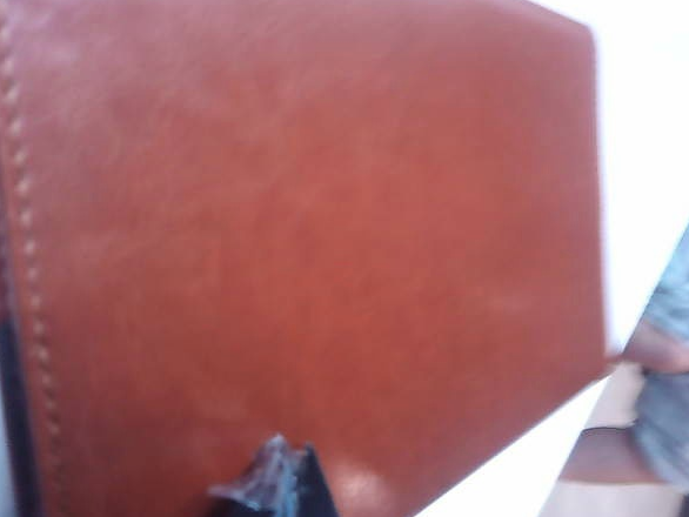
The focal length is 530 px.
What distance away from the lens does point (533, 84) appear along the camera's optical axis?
173mm

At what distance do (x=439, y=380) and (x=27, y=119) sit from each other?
10.5 centimetres

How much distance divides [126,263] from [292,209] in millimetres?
32

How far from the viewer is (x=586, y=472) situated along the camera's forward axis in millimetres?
1320

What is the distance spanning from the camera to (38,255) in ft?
0.24

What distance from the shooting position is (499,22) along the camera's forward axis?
0.15 meters

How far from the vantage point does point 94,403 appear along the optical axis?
0.08 meters

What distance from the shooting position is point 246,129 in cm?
9.2

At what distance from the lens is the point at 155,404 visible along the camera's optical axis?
83 millimetres

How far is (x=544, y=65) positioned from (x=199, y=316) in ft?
0.49

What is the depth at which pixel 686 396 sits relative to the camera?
1.21 metres

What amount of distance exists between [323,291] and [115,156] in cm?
4.6

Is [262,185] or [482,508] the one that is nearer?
[262,185]

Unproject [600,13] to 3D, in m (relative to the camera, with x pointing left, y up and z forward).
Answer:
(-0.121, 0.116, 0.253)

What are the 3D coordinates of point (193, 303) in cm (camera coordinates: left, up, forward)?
(2.4, -0.7, 8.6)

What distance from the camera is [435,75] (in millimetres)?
132

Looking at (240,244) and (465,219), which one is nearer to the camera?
(240,244)

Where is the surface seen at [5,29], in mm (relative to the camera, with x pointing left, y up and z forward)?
(43, 29, 68)

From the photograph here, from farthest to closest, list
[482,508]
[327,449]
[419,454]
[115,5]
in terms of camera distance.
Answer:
[482,508]
[419,454]
[327,449]
[115,5]

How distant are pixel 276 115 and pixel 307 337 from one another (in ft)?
0.14

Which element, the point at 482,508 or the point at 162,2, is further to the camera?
the point at 482,508

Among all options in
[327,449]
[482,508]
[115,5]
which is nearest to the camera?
[115,5]
